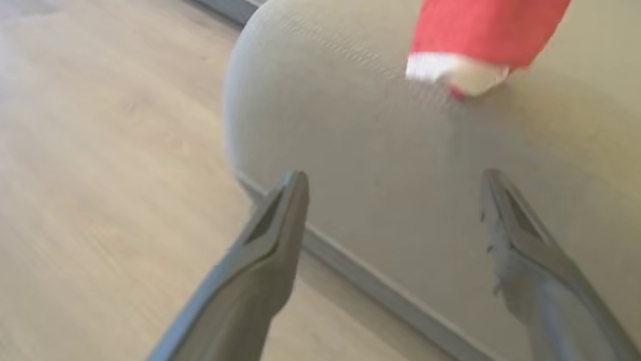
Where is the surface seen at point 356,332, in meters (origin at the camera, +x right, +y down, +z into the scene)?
(0.047, 0.193, 0.583)

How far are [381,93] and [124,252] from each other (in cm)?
42.4

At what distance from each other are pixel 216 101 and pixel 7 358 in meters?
0.537

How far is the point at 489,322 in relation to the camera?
16.68 inches

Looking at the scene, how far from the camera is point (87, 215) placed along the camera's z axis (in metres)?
0.677

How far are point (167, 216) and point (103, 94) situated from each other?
1.127 ft

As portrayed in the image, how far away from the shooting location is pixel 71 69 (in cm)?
93.4

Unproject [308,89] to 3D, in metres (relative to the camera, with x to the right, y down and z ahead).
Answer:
(-0.013, -0.095, 0.453)

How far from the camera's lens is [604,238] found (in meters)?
0.320

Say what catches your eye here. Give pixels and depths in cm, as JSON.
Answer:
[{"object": "grey seat", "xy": [597, 163], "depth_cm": 32.2}]

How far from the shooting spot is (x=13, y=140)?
30.20 inches

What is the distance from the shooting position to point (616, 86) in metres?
0.374

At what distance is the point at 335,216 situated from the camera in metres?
0.505

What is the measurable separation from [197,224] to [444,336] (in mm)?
387

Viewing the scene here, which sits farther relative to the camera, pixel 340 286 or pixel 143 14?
pixel 143 14

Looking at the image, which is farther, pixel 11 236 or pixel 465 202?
pixel 11 236

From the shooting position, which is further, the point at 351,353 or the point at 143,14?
the point at 143,14

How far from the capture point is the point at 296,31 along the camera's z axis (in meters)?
0.455
